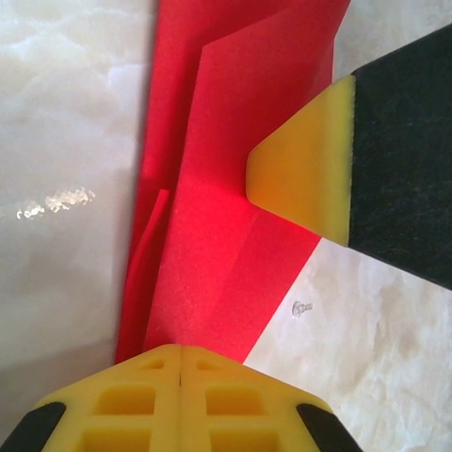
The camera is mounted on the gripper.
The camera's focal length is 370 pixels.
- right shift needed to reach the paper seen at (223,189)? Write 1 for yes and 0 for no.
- 1
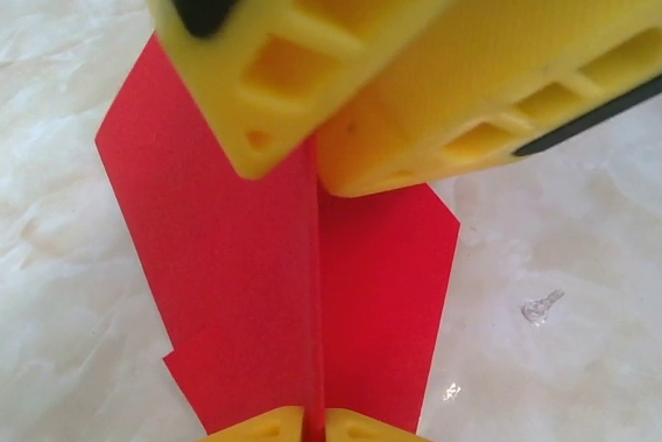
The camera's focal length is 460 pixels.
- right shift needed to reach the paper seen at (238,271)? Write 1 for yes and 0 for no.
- 0
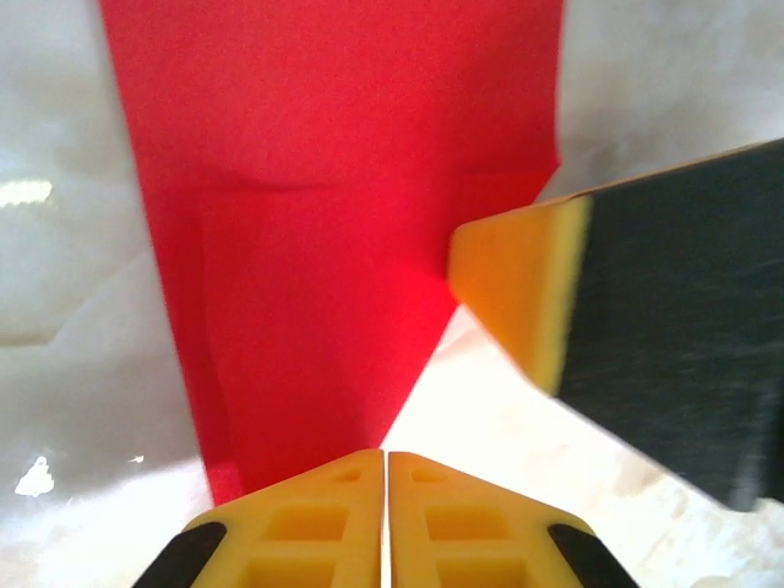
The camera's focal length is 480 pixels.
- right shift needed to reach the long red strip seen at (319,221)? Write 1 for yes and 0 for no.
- 0
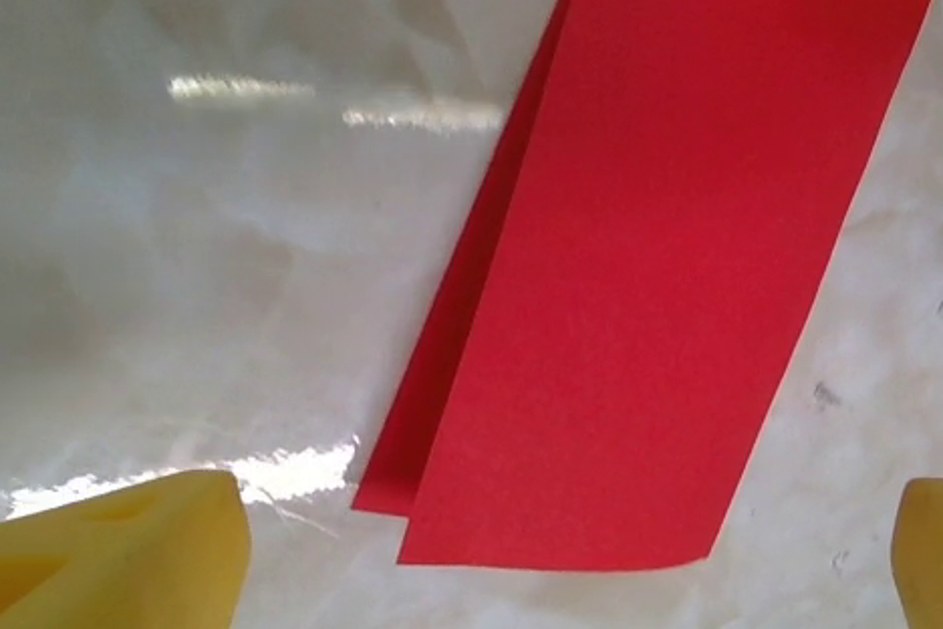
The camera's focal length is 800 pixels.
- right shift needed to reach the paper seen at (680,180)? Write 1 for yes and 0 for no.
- 1
